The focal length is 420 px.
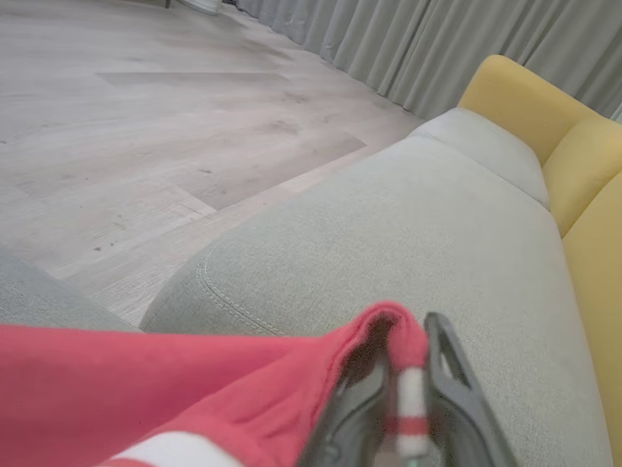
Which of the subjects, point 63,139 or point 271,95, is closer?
point 63,139

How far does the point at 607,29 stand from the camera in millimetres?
2630

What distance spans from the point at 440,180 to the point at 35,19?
1693mm

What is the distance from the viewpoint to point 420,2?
10.276ft

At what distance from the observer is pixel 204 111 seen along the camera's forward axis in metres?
1.708

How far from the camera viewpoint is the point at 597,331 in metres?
0.648

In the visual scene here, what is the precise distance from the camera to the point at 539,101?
216.9cm

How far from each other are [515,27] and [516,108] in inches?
41.03

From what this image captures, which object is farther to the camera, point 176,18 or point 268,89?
point 176,18

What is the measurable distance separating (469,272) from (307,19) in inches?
135.23

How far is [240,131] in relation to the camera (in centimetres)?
167.6

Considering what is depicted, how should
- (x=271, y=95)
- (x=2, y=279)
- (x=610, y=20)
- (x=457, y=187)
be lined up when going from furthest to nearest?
1. (x=610, y=20)
2. (x=271, y=95)
3. (x=457, y=187)
4. (x=2, y=279)

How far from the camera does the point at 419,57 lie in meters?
3.249

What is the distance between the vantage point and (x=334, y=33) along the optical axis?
3491 millimetres

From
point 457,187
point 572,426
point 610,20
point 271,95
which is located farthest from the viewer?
point 610,20

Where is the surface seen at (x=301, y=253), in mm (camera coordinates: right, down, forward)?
(-9, 24, 489)

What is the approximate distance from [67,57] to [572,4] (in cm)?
291.8

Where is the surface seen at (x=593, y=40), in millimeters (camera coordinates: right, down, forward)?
(1921, -1355, 2683)

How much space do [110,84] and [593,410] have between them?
166.2 cm

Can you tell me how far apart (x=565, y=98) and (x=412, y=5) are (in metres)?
1.490

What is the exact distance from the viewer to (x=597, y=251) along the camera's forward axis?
87.3cm

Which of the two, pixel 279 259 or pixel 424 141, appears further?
pixel 424 141

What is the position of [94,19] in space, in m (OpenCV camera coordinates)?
(-0.886, -0.886, 2.075)
